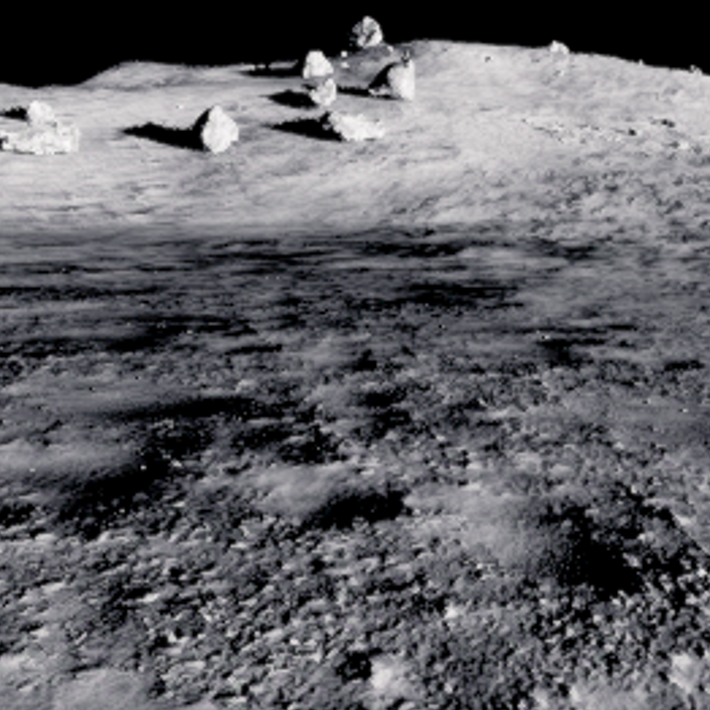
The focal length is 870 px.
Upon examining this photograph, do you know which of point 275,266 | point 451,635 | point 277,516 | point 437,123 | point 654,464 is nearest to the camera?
point 451,635

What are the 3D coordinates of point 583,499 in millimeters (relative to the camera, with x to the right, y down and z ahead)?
(1106, 725, 4781)

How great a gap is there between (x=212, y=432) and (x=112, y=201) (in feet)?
98.1

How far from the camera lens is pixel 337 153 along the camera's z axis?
4403 centimetres

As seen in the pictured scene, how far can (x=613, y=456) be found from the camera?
5.66 meters

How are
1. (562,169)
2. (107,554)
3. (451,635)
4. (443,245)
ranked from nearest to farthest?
1. (451,635)
2. (107,554)
3. (443,245)
4. (562,169)

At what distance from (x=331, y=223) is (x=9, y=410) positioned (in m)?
27.0

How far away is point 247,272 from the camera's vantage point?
15.6 m

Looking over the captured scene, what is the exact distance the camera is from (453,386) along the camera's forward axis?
7.31 meters

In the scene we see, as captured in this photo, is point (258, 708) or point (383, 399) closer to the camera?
point (258, 708)

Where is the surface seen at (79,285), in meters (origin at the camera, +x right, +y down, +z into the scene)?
(-4.04, -1.02, 12.16)

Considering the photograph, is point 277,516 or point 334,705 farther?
point 277,516

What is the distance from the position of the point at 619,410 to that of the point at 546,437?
47.6 inches

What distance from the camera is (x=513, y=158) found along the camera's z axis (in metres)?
46.2

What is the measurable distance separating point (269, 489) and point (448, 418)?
6.90 feet

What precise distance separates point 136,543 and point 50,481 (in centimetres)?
85

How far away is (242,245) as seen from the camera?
2218cm

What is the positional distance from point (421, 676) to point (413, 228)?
27.8 metres

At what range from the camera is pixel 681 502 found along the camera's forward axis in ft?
16.1

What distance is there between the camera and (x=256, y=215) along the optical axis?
32451mm

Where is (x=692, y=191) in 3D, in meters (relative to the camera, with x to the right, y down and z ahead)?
(13.69, -7.01, 40.07)

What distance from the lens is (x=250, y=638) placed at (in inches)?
115

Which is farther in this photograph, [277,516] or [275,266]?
[275,266]
